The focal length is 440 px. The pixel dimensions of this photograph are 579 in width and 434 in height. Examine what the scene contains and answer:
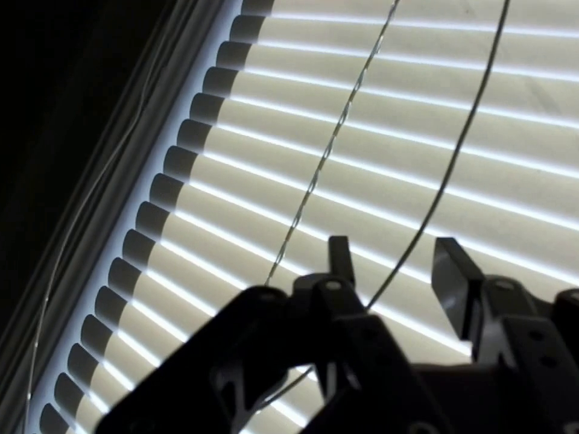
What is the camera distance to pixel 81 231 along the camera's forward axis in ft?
1.112

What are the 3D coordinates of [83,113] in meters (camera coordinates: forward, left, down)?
(0.346, 0.157, -0.079)

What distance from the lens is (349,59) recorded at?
27.0 centimetres

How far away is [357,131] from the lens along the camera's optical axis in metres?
0.256

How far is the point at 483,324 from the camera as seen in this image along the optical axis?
0.395 feet

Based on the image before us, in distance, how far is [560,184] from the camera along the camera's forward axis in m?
0.194

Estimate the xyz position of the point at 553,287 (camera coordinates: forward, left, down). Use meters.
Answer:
(0.186, -0.114, 0.031)

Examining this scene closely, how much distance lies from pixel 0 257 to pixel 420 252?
1.045 feet

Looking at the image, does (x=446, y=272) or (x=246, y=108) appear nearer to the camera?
(x=446, y=272)

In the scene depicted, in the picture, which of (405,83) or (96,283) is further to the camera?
(96,283)

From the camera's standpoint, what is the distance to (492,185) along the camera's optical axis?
0.687ft

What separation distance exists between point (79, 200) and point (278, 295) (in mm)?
269

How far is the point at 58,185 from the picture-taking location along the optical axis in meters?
0.348

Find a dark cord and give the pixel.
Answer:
(458, 148)

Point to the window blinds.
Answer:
(383, 153)

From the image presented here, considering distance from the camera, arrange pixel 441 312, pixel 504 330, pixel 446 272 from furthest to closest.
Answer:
pixel 441 312 > pixel 446 272 > pixel 504 330

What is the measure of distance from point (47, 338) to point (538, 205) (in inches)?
13.72

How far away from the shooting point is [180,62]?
1.082 feet

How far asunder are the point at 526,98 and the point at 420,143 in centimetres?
5.4
